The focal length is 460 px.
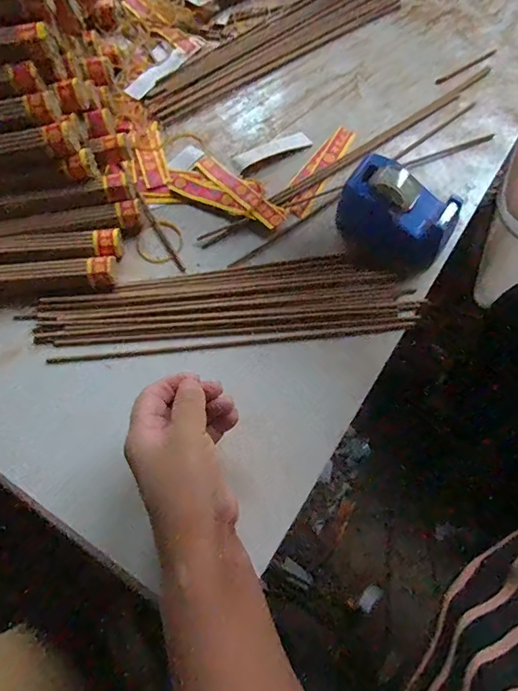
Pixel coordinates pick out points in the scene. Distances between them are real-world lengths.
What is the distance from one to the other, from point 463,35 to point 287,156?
0.820 feet

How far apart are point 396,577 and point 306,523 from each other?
0.517ft

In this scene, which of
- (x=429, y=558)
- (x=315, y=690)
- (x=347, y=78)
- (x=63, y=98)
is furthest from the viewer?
(x=429, y=558)

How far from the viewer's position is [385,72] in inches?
19.39

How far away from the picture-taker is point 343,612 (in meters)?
0.696

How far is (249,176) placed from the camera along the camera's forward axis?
0.453m

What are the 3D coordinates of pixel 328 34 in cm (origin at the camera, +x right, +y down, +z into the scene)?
(7.8, -34.7, 51.6)

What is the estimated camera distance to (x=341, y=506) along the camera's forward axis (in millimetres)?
757

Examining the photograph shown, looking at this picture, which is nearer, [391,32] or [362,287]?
[362,287]

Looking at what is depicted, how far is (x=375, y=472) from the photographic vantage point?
2.507ft

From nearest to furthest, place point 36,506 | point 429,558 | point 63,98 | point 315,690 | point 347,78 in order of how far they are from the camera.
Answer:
point 36,506 < point 63,98 < point 347,78 < point 315,690 < point 429,558

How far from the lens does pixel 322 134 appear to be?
471mm

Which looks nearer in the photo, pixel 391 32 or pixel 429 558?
pixel 391 32

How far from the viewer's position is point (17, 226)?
1.381ft

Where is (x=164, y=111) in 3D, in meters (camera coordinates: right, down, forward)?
(-0.100, -0.250, 0.492)

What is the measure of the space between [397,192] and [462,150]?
0.124m

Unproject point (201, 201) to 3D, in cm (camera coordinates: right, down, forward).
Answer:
(-5.6, -14.0, 44.7)

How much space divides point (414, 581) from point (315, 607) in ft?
0.522

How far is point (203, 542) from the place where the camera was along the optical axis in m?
0.264

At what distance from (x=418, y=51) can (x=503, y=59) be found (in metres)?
0.088

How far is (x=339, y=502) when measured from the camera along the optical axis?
0.758 meters

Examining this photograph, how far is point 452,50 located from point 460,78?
0.040m

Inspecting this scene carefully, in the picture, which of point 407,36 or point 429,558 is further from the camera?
point 429,558
